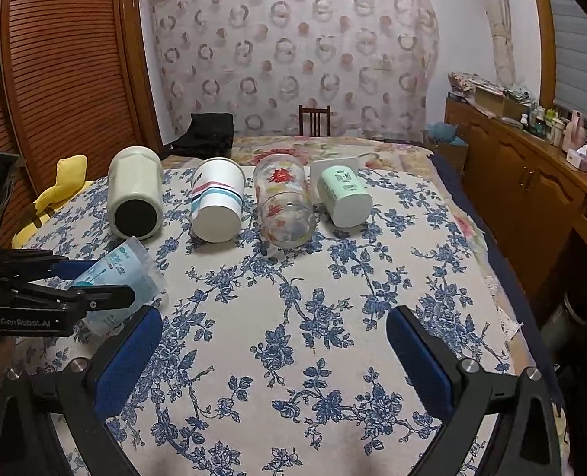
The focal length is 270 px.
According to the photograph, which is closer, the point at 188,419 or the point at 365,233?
the point at 188,419

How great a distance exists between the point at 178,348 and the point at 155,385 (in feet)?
0.119

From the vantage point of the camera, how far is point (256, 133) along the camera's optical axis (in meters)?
2.101

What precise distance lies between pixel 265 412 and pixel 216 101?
7.519ft

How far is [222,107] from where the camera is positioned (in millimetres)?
1990

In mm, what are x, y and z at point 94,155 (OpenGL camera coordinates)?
(-884, 372, -911)

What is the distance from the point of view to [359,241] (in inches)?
10.78

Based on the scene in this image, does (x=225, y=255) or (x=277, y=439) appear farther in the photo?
(x=225, y=255)

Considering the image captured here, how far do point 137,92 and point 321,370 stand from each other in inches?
61.48

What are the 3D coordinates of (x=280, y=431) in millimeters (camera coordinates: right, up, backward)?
(-5, -120, -133)

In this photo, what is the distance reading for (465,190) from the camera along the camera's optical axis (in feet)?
5.030

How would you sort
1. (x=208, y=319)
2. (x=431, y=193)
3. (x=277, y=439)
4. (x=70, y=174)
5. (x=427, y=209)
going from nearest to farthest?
(x=277, y=439)
(x=208, y=319)
(x=427, y=209)
(x=431, y=193)
(x=70, y=174)

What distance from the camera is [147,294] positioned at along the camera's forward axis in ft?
0.591

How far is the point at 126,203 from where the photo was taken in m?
0.254

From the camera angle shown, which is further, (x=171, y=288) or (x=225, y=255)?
(x=225, y=255)

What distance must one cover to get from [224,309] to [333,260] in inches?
4.38

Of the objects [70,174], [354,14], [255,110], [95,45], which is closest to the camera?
[70,174]

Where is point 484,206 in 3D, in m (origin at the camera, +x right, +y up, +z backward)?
(1.155, 0.181, -1.293)

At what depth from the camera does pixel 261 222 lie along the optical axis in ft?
0.855

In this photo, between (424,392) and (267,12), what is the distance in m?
2.241

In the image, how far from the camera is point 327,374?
0.165 meters

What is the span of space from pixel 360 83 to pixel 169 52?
161.0 centimetres

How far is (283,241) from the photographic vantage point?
0.264 metres
